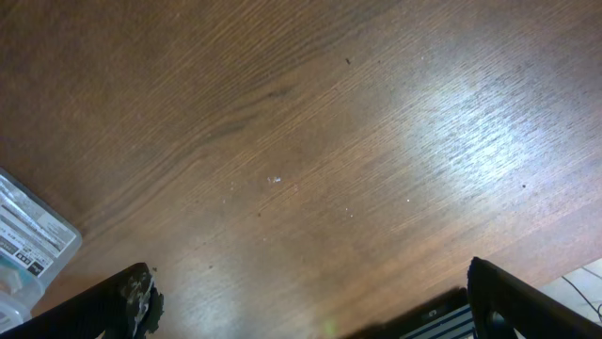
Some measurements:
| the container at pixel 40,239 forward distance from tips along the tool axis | 5.6 in |
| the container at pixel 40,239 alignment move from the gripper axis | left by 9.0 in / down by 3.8 in |
